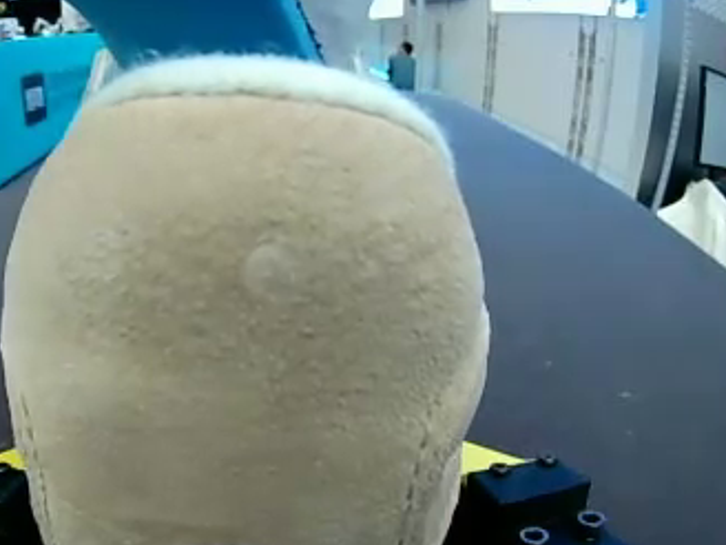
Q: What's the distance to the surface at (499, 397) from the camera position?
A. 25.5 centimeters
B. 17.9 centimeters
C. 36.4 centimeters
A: B
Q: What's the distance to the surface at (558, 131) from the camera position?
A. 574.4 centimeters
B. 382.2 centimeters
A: B
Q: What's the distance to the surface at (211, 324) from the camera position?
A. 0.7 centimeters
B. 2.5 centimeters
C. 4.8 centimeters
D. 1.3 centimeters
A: C
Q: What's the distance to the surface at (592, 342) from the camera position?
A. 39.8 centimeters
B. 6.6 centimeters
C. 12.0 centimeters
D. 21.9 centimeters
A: D
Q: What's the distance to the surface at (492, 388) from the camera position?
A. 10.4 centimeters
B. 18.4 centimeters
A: B
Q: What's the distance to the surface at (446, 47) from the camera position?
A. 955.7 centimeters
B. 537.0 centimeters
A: B
